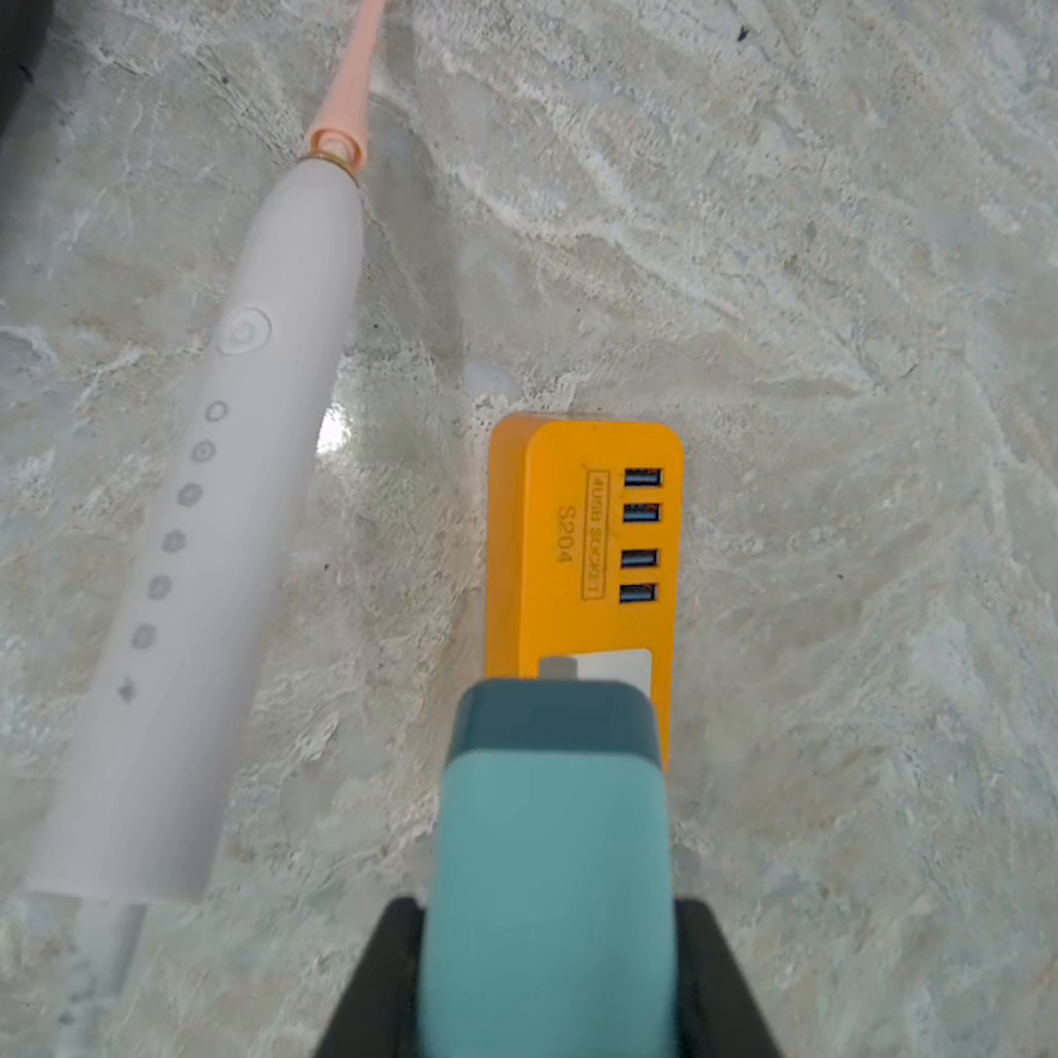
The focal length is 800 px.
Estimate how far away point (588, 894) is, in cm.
8.1
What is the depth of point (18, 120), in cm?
19.0
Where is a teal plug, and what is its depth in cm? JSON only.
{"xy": [547, 971], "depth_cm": 7.6}
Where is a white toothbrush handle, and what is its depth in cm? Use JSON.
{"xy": [267, 362], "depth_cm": 16.1}
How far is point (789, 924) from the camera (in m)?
0.309
